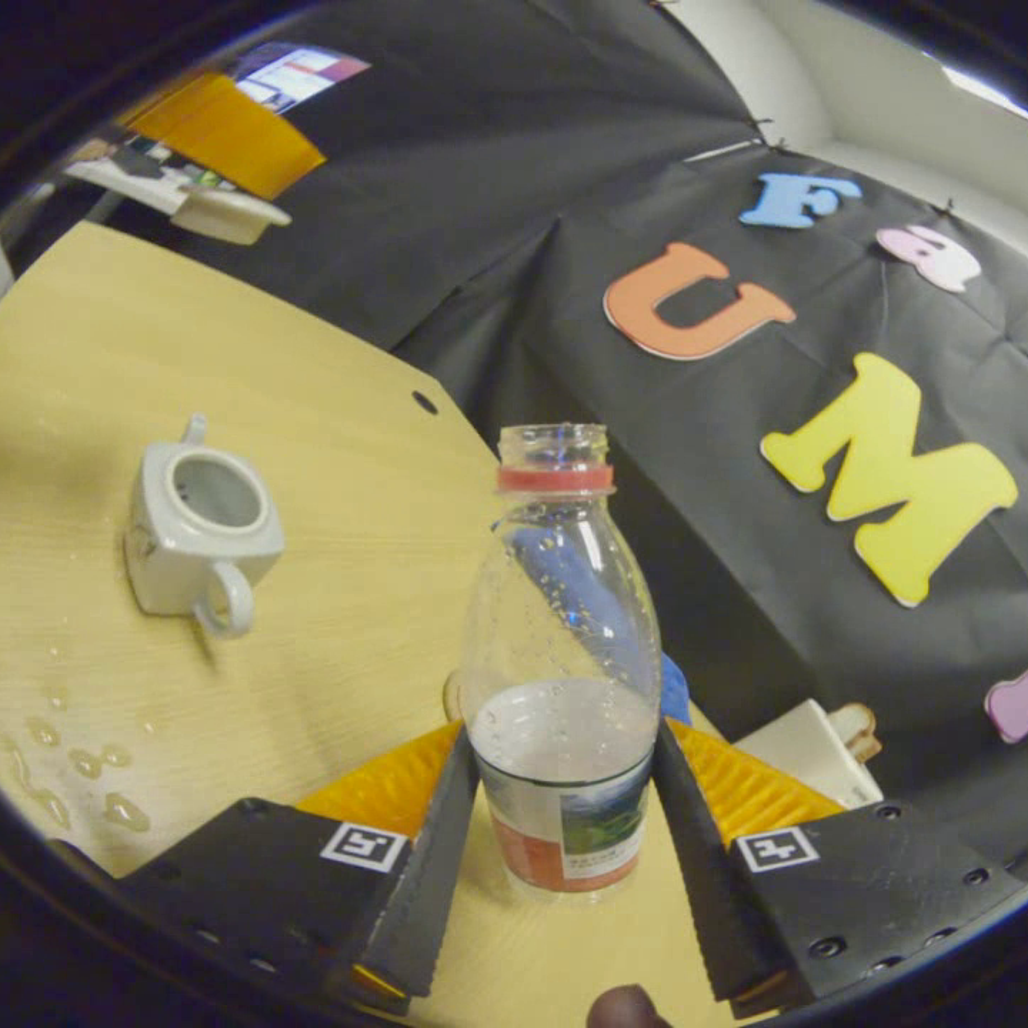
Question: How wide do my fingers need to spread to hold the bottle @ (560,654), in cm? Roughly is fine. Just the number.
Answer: 5

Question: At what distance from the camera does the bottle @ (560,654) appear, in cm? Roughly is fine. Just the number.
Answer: 11

